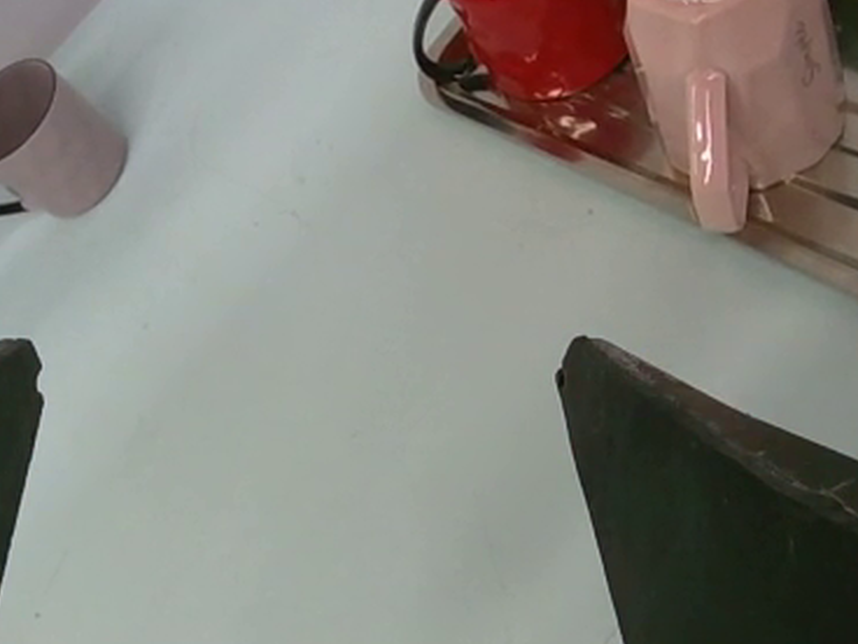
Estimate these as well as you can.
Relative to the pink handle, does the gripper go toward or away from it when sliding slightly left in the camera's view? away from
Suppose a hand presses on the camera-view left side of the pink mug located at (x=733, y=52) and shoves it sideways; will the pink mug go toward the gripper or away from the gripper? away from the gripper
A horizontal line sweeps up the photo from the bottom edge. Which of the pink mug or the pink handle does it touch first? the pink handle
For the shortest reach from an image edge to the pink handle, should the arm enter from the left or right edge? right
